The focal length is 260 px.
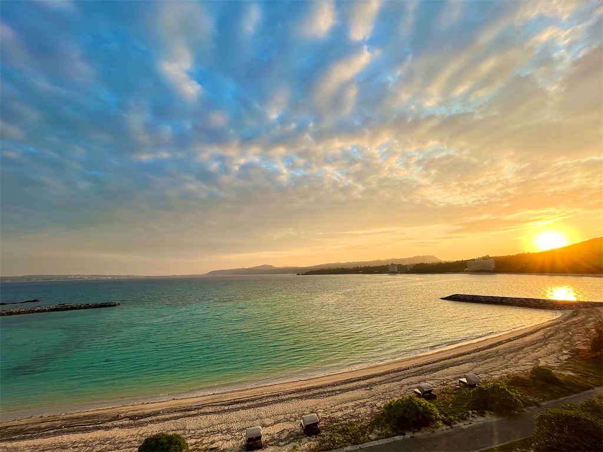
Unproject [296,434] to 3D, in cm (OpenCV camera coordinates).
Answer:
(-25, 1032, 1286)

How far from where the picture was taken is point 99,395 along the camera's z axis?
21.9 m

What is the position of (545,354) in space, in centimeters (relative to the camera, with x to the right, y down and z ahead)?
(2127, 1116, 2259)

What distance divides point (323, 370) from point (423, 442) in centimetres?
1505

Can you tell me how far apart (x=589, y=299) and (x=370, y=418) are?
72.5 m

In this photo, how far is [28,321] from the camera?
68.6 m

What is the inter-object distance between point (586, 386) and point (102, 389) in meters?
35.2

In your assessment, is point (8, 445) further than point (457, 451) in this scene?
Yes

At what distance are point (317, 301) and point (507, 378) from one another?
65364 mm

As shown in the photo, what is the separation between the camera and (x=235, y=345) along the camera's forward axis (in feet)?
110

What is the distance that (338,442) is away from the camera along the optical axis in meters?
11.2

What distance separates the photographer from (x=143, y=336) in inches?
1674

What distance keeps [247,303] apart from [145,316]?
26.5 meters

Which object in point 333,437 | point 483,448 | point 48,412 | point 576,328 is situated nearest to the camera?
point 483,448

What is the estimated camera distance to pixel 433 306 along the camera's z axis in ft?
197

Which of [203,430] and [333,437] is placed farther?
[203,430]

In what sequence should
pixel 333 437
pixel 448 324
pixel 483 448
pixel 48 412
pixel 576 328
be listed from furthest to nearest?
pixel 448 324 > pixel 576 328 > pixel 48 412 > pixel 333 437 > pixel 483 448

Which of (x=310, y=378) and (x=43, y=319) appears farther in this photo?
(x=43, y=319)

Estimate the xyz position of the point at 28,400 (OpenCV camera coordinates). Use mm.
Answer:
(-22991, 14707, 21844)

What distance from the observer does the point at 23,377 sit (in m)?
27.4

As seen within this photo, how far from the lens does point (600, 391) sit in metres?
14.0

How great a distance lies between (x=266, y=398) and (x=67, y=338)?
48298 millimetres

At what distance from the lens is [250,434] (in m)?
12.0
